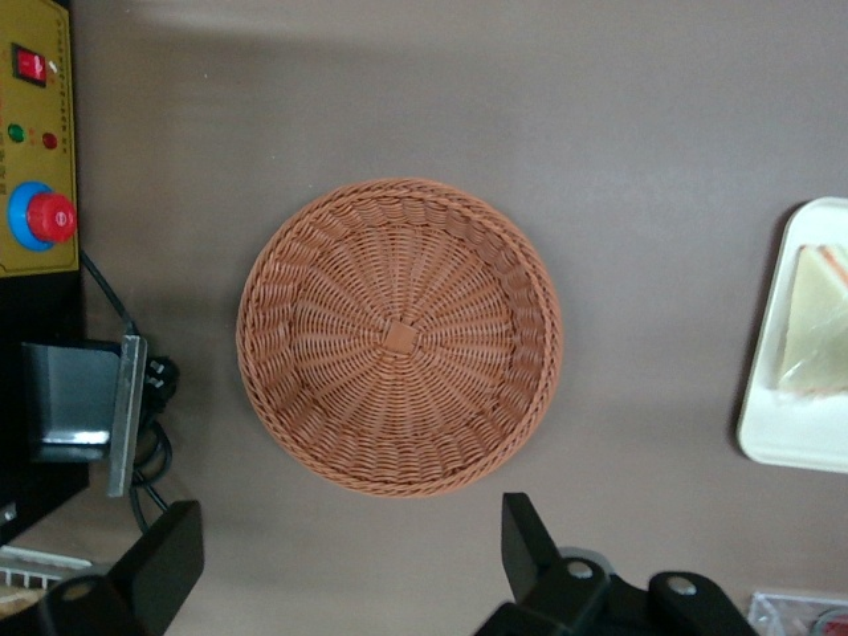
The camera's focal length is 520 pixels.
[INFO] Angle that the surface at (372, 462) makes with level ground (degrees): 56
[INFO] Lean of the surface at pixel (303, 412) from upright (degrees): 35
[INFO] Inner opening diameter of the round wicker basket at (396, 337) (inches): 11
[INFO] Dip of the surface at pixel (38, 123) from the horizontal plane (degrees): 89
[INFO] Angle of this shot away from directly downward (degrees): 9
